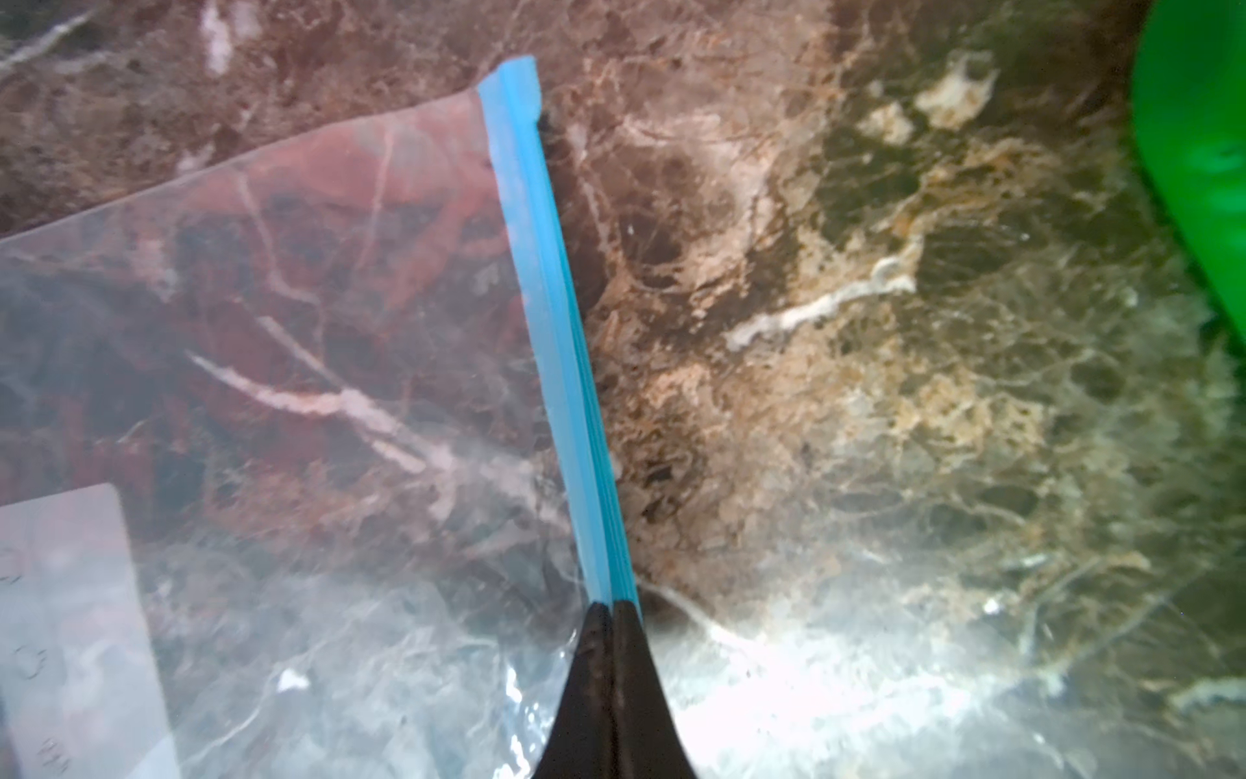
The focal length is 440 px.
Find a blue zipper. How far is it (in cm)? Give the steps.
Position in the image: (508, 90)
Opposite edges: (532, 342), (583, 332)
Size in the image = √((583 − 532)² + (342 − 332)²) = 52 px
Real size ≈ 1.3 cm
Distance from the camera = focal length × real size / size in the image = 440 × 1.3 / 52 = 11.0 cm
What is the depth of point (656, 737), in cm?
6.1
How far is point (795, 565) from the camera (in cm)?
9.9
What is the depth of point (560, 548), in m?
0.105
